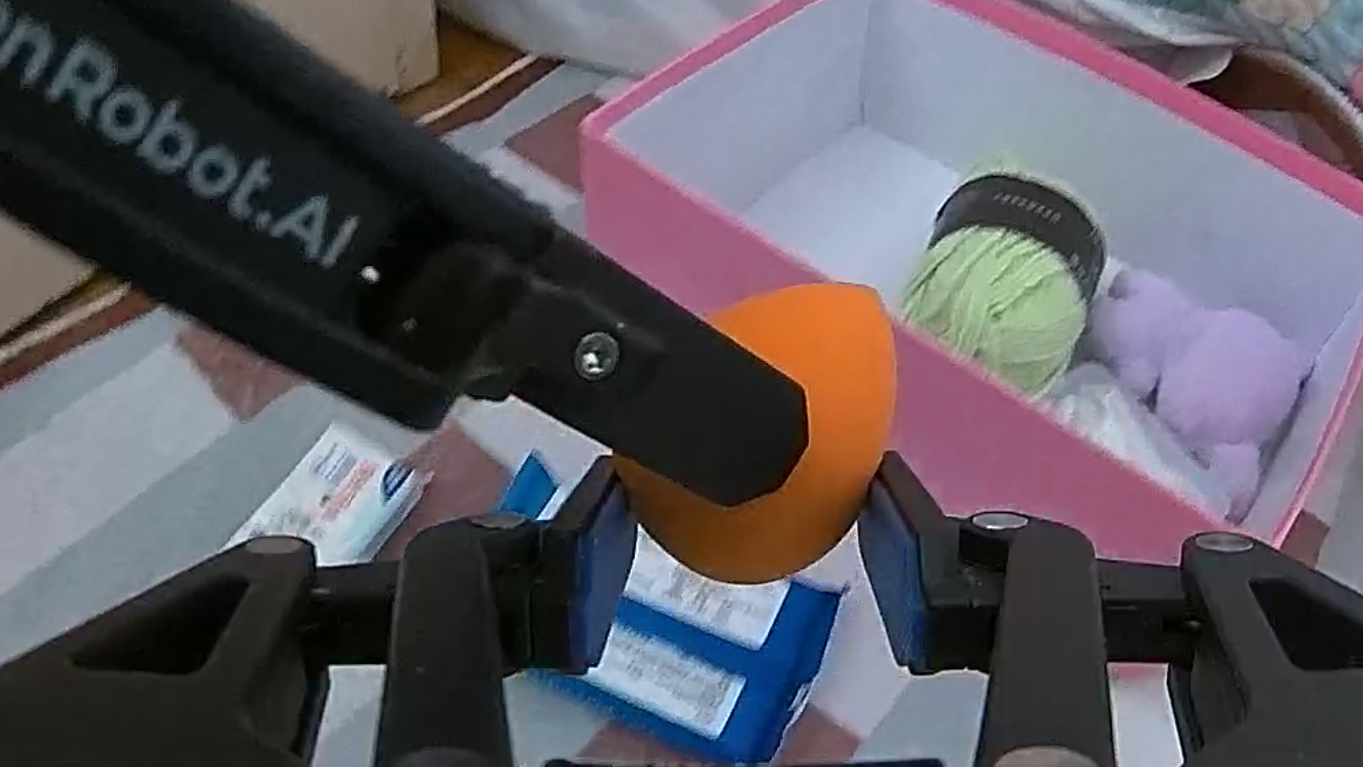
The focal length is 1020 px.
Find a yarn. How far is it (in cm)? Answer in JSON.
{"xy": [993, 295], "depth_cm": 38.0}
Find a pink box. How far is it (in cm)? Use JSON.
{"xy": [802, 147], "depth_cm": 52.2}
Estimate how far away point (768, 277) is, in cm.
34.4
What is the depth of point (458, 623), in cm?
7.6
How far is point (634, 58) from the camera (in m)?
0.581
